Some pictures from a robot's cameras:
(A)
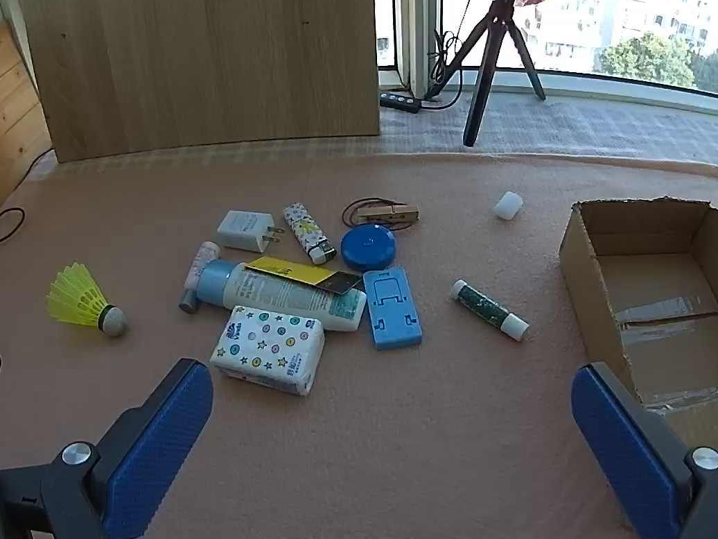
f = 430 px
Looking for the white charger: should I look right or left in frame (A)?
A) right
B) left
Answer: B
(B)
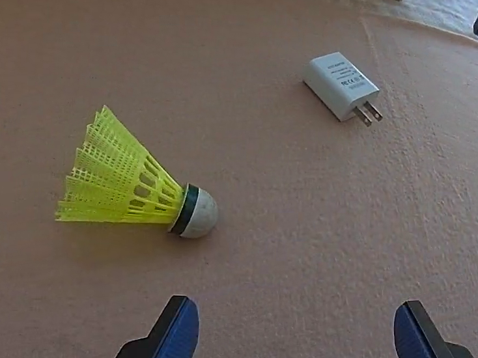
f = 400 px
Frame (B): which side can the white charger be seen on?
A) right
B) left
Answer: A
